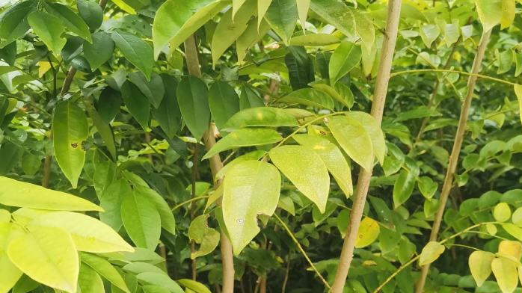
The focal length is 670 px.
what's the real distance the green leaflet located at (248,199) to the surface at (364,31)
Tell me briefly.
They're about 21.8 cm apart.
I need to know: is the green leaflet located at (248,199) over 40 cm from the camera?
Yes
Give me the direct distance from the surface at (120,193) to the drooping leaf located at (69,138). Tell me briefly.
Estimated: 7.7 cm.
Give me the range from the camera to the drooping leaf located at (69,138). Tell me briefly.
The depth is 68.7 cm.
i need the depth for the surface at (364,31)
Tell me briefly.
The surface at (364,31) sits about 65.1 cm away.
How far is the surface at (120,193) from where the picture was taken? Tell me briefly.
Estimated at 71.7 cm.
What depth does the camera see the surface at (348,148) at? Tell me briefly.
60.2 cm from the camera.
